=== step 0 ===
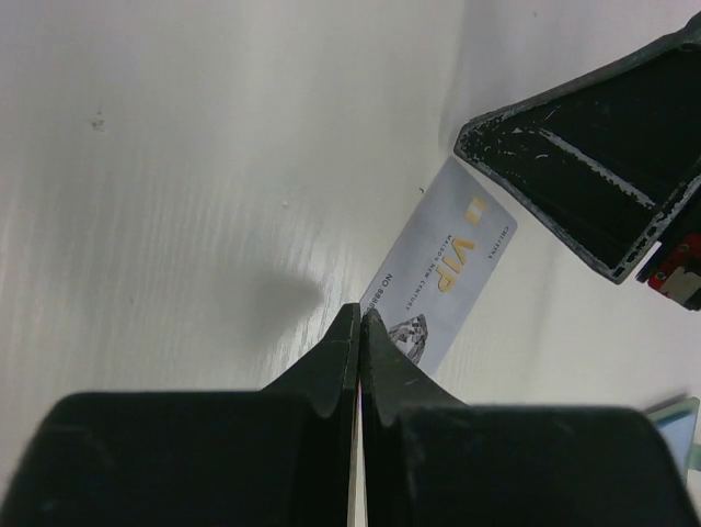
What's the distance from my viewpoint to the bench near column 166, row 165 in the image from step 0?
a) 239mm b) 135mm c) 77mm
b)
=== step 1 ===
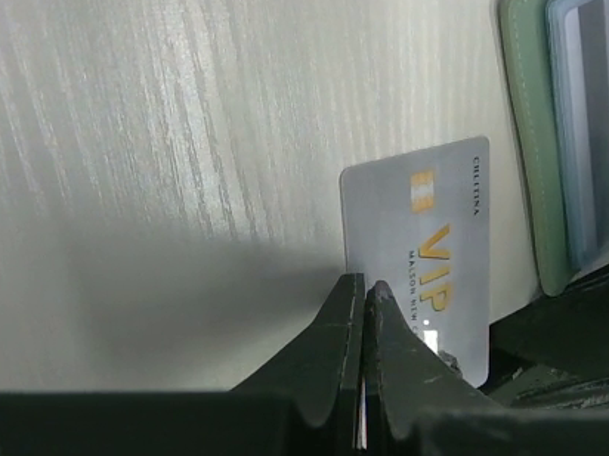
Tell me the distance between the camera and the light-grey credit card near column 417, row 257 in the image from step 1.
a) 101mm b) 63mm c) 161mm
c)
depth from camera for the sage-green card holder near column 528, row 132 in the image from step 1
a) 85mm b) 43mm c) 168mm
c)
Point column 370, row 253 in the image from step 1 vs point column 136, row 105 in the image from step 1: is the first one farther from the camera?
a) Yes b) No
a)
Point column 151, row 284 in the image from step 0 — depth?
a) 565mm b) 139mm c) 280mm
b)
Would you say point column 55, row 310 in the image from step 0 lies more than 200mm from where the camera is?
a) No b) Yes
a)
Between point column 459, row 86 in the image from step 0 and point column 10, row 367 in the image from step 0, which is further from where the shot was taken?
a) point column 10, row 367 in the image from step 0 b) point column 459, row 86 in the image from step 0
b)
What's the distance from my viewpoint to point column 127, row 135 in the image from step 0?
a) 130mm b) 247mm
a)
